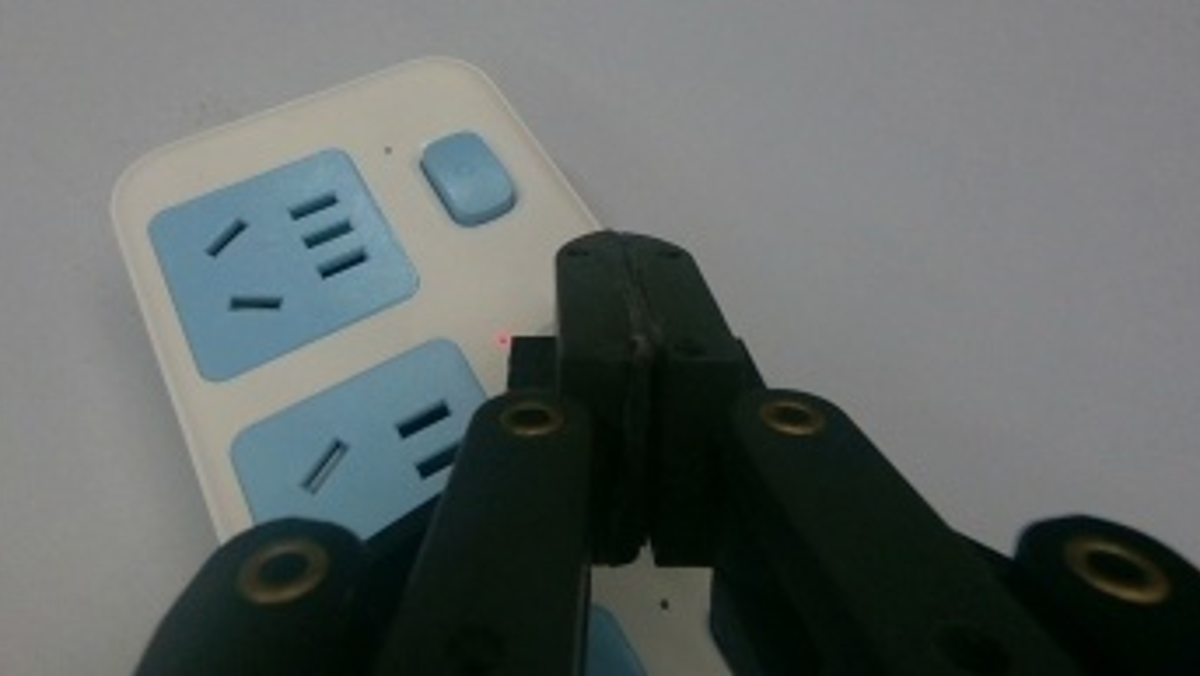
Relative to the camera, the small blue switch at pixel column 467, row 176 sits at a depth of 129 millimeters.
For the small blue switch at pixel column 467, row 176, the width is 12 millimeters.
